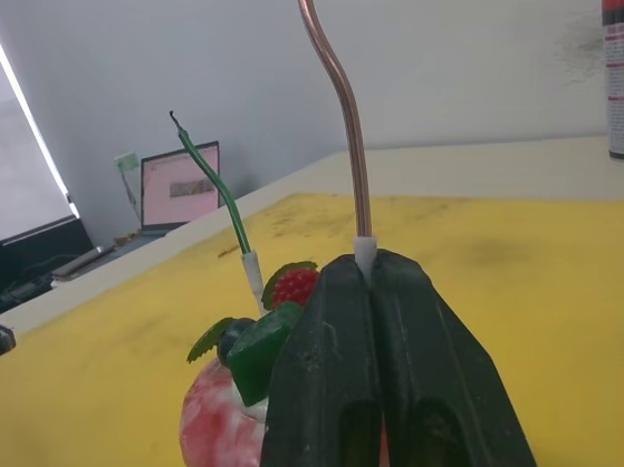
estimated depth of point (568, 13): 20in
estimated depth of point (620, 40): 15in
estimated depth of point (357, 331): 3in
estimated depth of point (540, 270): 10in
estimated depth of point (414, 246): 13in
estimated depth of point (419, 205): 17in
